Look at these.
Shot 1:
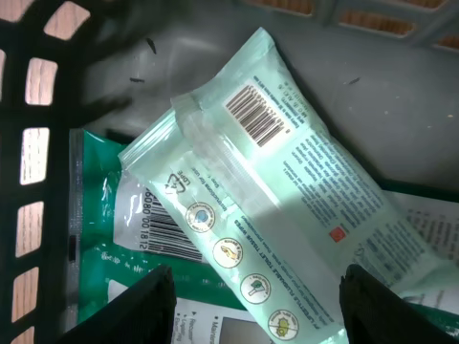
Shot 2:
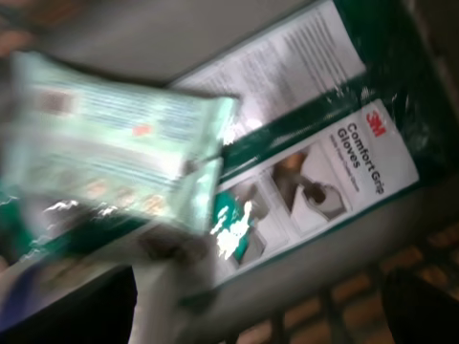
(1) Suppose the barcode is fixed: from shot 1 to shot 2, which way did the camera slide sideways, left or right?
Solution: right
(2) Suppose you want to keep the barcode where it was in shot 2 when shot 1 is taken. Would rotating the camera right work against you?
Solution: no
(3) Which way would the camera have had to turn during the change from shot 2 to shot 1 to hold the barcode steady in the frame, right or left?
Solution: right
